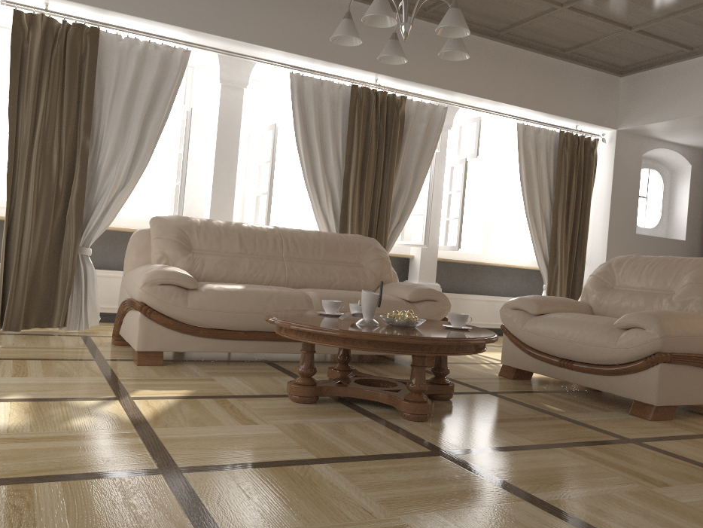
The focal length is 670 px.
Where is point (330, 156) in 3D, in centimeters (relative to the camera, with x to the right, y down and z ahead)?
(-18, -92, 570)

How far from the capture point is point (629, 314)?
361 centimetres

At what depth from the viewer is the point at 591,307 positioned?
4503mm

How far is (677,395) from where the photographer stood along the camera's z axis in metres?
3.46

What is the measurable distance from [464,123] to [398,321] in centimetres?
412

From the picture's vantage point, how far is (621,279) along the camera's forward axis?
4392 millimetres

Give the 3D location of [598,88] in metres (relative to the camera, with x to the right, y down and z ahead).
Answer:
(2.54, -1.80, 6.81)

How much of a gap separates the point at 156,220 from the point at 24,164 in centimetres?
102

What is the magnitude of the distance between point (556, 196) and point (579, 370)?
129 inches

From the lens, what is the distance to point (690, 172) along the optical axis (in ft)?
24.6

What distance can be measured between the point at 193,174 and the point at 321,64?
148 cm

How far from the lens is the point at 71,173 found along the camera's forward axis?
15.8 ft

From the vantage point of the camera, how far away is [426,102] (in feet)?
21.3

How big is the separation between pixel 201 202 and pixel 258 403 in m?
3.25

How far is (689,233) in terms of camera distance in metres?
7.52

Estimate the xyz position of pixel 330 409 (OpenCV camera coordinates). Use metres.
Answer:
(-0.10, 0.67, 3.07)

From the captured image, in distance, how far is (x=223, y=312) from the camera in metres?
3.92

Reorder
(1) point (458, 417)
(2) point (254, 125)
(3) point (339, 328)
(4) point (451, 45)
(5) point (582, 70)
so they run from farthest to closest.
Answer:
1. (5) point (582, 70)
2. (2) point (254, 125)
3. (4) point (451, 45)
4. (1) point (458, 417)
5. (3) point (339, 328)

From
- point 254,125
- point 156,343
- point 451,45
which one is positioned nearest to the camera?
point 451,45

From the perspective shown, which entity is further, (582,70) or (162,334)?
(582,70)

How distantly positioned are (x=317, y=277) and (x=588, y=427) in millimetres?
2217

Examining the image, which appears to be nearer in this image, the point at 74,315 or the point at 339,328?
the point at 339,328

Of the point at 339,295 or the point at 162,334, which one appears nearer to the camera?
the point at 162,334
